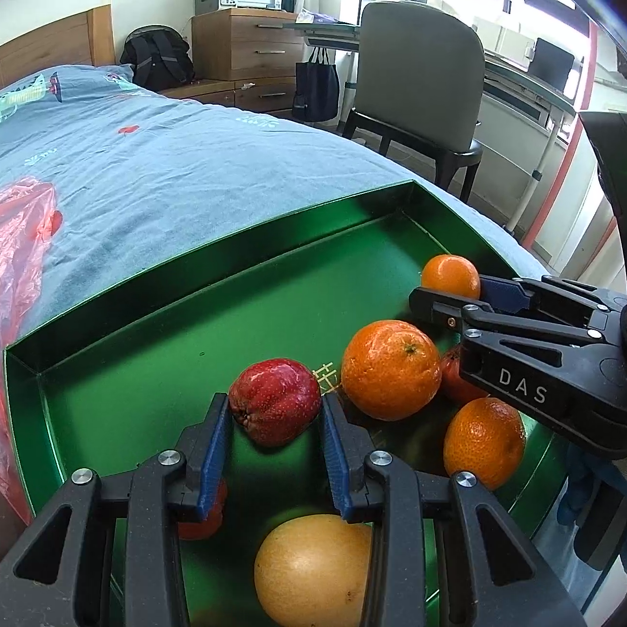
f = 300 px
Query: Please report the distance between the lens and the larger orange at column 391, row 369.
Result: Roughly 106 mm.
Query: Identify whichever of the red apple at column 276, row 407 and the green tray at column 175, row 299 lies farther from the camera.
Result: The green tray.
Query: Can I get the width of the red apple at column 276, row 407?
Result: Roughly 33 mm.
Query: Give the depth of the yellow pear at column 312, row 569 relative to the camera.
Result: Roughly 65 mm.
